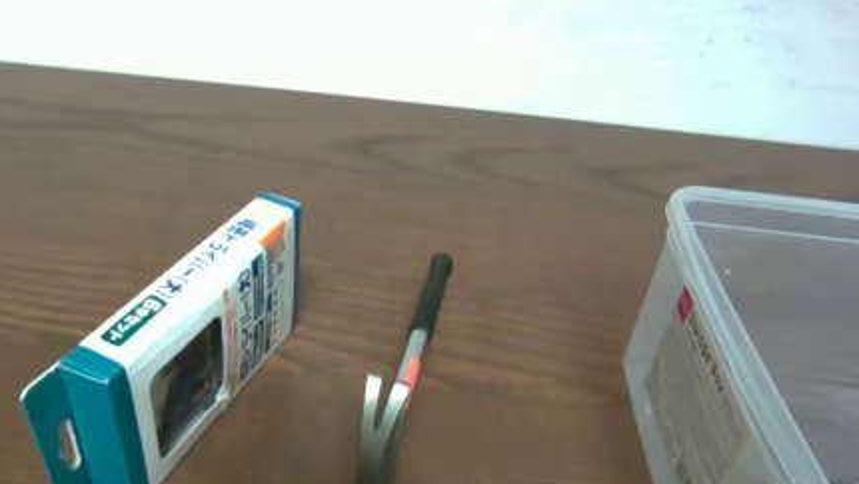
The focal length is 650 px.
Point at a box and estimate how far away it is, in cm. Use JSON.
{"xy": [122, 405], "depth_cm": 22.4}
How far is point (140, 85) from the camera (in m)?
0.588
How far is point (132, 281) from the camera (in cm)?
37.6
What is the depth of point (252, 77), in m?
0.596
